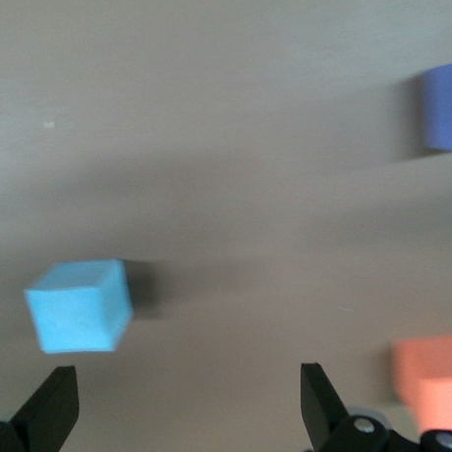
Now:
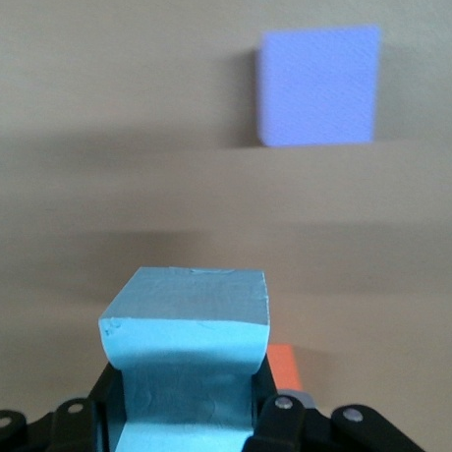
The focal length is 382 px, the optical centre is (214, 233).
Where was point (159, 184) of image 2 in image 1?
[337, 201]
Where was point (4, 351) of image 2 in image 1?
[195, 366]
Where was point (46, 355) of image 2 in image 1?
[234, 365]
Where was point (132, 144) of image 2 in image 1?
[313, 171]
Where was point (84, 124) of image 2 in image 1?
[271, 160]
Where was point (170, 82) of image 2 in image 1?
[346, 115]
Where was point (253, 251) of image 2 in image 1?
[421, 248]
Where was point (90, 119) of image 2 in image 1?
[277, 155]
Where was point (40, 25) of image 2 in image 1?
[235, 85]
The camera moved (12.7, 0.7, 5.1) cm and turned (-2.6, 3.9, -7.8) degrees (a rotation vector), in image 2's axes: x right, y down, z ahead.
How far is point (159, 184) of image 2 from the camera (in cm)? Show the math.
In image 1: (337, 201)
Lens distortion: small
With the camera's turn undone = (337, 201) rotated by (2.6, -3.9, 7.8) degrees = (314, 199)
Shift in x = 314 - 159 = 155 px
Pixels from centre = 314 - 214 = 100 px
Depth = (focal length · move right - pixels from centre · move ahead) / shift = (382 · 12.7 - 100 · 5.1) / 155 = (4851.4 - 510) / 155 = 4341.4 / 155 = 28.0 cm
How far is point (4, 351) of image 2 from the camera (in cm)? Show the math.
In image 1: (195, 366)
Lens distortion: small
With the camera's turn undone = (195, 366) rotated by (2.6, -3.9, 7.8) degrees = (153, 342)
Shift in x = 153 - 4 = 149 px
Pixels from centre = 153 - 214 = -61 px
Depth = (focal length · move right - pixels from centre · move ahead) / shift = (382 · 12.7 - (-61) · 5.1) / 149 = (4851.4 - (-311.1)) / 149 = 5162.5 / 149 = 34.6 cm
